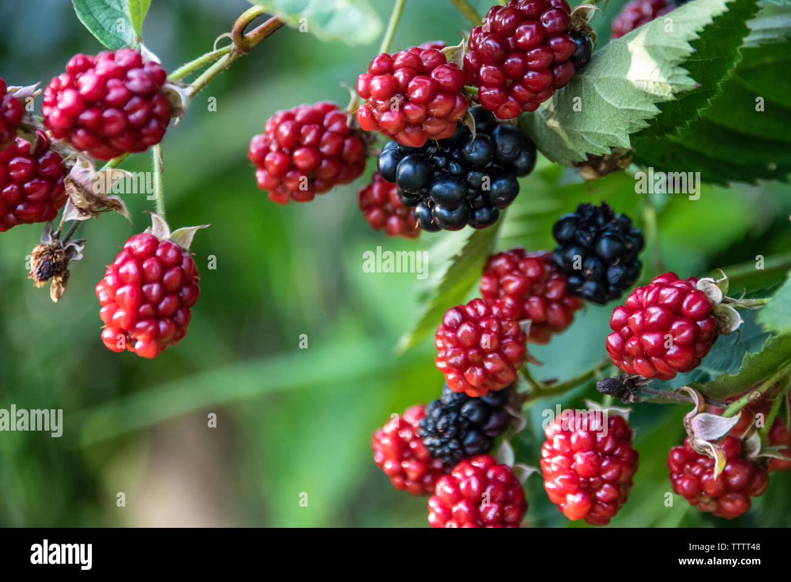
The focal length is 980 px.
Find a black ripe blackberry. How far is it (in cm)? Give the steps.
Location: (460, 174)
Edges: (398, 191), (535, 153)
Apparent size = sqrt((535 - 398)**2 + (191 - 153)**2) = 142 px
Physical size ~ 2.1 cm
Depth = focal length * physical size / apparent size = 980 * 2.1 / 142 = 14.5 cm
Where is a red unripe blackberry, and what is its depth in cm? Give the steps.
Location: (108, 103)
Edges: (41, 107), (168, 102)
Apparent size = sqrt((168 - 41)**2 + (107 - 102)**2) = 127 px
Physical size ~ 1.6 cm
Depth = focal length * physical size / apparent size = 980 * 1.6 / 127 = 12.3 cm
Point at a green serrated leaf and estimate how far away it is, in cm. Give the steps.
Location: (452, 282)
Edges: (402, 350), (501, 218)
Apparent size = sqrt((501 - 402)**2 + (350 - 218)**2) = 165 px
Physical size ~ 2.9 cm
Depth = focal length * physical size / apparent size = 980 * 2.9 / 165 = 17.2 cm
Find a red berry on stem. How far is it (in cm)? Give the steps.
Location: (148, 295)
Edges: (131, 351), (165, 239)
Apparent size = sqrt((165 - 131)**2 + (351 - 239)**2) = 117 px
Physical size ~ 1.7 cm
Depth = focal length * physical size / apparent size = 980 * 1.7 / 117 = 14.2 cm
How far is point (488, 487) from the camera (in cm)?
15.1
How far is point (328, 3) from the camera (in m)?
0.122
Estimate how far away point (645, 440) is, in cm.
18.1
